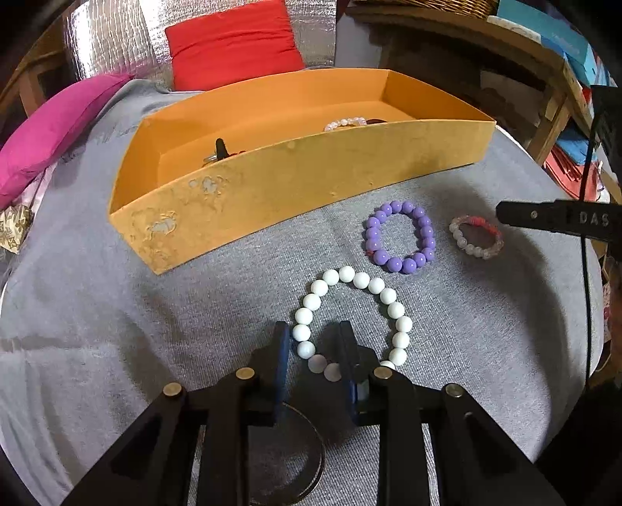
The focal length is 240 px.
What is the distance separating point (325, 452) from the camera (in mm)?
93

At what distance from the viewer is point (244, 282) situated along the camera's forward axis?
0.145 meters

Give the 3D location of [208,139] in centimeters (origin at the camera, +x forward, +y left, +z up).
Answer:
(24.7, 12.7, 15.8)

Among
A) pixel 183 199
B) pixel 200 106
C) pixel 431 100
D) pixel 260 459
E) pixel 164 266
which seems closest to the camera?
pixel 260 459

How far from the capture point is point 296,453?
94mm

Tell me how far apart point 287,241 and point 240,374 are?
10.2 cm

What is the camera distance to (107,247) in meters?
0.167

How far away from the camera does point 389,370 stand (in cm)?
7.8

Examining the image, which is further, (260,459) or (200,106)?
(200,106)

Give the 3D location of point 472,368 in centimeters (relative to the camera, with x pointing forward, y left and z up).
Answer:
(11.0, -9.7, -6.1)

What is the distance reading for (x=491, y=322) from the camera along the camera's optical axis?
0.405 feet

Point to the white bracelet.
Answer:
(352, 315)

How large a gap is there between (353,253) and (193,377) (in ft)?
0.411

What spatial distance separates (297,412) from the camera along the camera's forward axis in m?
0.105

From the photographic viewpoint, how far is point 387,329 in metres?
0.126

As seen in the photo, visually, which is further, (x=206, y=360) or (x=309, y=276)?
(x=309, y=276)

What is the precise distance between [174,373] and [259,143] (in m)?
0.229

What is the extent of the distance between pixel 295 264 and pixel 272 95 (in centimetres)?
24.4
